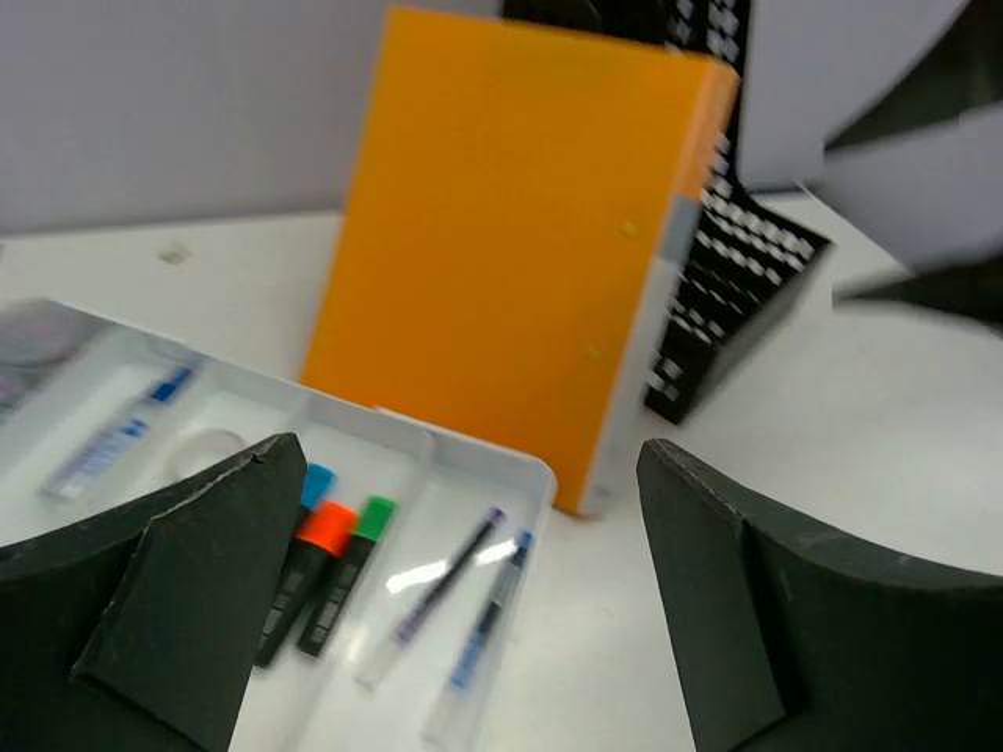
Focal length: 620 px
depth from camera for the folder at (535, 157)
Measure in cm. 41.9 centimetres
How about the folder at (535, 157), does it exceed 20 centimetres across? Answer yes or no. yes
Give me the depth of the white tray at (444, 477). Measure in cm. 45.1 centimetres
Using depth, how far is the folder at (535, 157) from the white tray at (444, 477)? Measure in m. 0.234 metres
